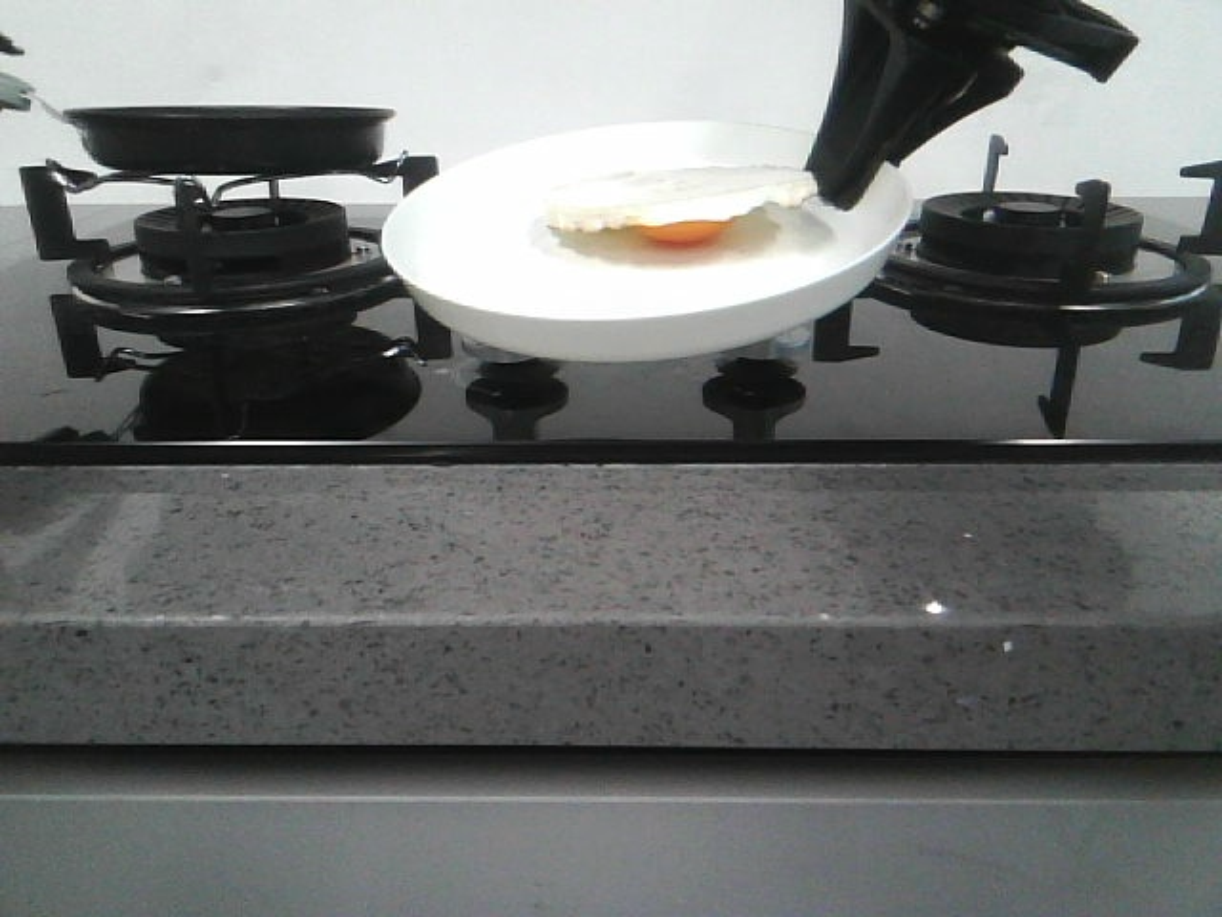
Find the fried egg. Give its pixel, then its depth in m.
(673, 205), 0.304 m
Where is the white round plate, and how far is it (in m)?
(468, 226), 0.376 m
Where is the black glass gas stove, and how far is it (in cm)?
(1030, 325), 44.4 cm
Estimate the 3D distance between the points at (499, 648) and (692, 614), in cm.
4.9
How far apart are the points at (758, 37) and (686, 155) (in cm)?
39.6
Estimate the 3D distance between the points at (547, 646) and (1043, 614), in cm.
12.3
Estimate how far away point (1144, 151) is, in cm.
76.5
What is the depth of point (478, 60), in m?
0.75
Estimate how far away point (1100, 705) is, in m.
0.24
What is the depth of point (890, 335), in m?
0.82
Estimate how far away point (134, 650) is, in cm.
23.7
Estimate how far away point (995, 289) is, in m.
0.45
